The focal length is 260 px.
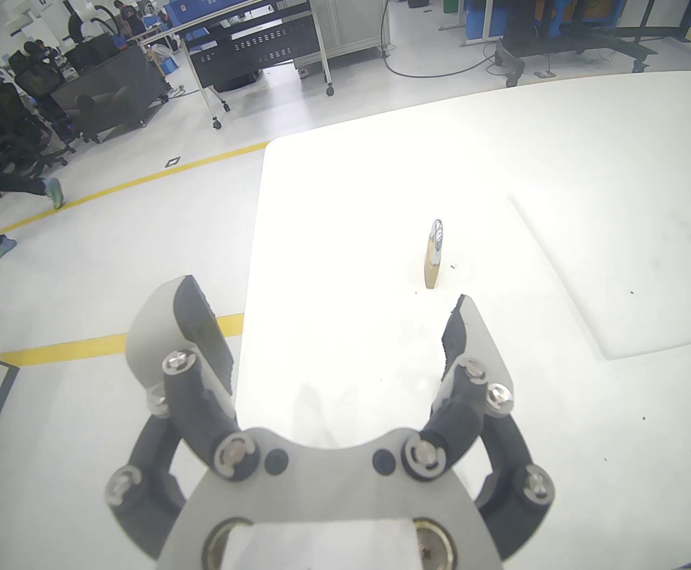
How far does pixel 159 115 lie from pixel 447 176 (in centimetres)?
387.4

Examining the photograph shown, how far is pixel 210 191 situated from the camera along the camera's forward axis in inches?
67.13

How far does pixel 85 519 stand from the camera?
0.781 metres

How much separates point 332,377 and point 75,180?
3.647 meters

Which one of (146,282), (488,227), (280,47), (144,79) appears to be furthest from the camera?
(144,79)

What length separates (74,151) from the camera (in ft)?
9.825

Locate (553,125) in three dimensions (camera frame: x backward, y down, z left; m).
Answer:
(-0.351, -0.233, -0.318)

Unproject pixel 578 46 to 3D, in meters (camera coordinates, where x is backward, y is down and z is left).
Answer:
(-1.590, -1.707, -1.746)

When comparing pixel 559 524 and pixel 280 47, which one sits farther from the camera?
pixel 280 47

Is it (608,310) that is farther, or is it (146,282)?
(146,282)

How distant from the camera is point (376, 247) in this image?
29.8cm

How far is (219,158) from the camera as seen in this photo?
1936mm

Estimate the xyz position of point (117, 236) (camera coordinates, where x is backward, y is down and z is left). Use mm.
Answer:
(-1667, -325, 1461)

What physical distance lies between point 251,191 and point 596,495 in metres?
1.769

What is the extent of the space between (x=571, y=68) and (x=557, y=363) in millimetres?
2715

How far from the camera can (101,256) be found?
1.593 meters

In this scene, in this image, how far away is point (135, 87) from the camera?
268.6 centimetres

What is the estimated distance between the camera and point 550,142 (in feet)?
1.094

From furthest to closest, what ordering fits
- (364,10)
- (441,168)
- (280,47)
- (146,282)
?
(364,10), (280,47), (146,282), (441,168)

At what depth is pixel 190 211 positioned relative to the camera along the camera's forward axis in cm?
162.2

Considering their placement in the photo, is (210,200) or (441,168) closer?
(441,168)

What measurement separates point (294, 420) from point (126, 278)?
1656 mm

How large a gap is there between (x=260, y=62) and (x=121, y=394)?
98.24 inches
